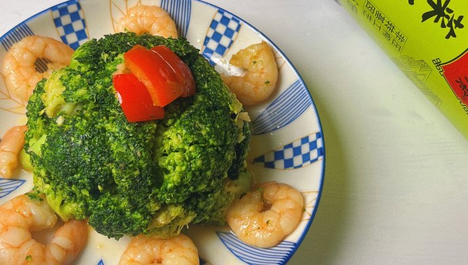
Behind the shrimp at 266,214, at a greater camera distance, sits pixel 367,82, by 8.3 centimeters.
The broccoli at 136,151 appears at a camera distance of 34.7 centimeters.
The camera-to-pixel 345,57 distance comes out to 47.0 centimeters.
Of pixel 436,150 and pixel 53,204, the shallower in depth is pixel 53,204.
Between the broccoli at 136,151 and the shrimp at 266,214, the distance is 8.3 centimeters.
